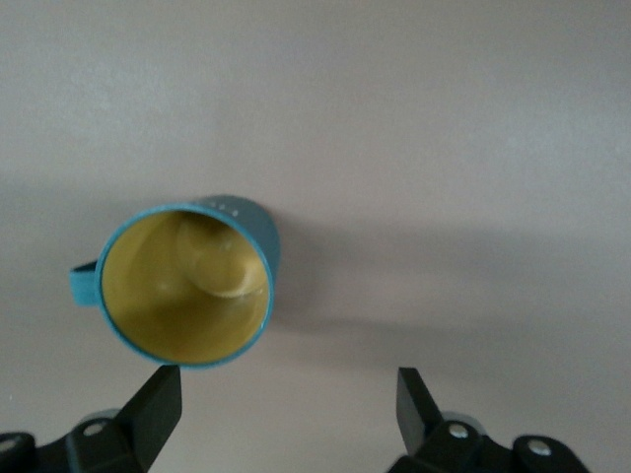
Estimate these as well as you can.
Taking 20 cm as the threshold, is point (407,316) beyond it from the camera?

Yes

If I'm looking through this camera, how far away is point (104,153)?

Roughly 25.8 cm

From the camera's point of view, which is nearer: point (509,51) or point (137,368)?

Point (509,51)

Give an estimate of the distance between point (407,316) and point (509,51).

Roughly 19.2 cm

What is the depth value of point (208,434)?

Roughly 29.9 cm

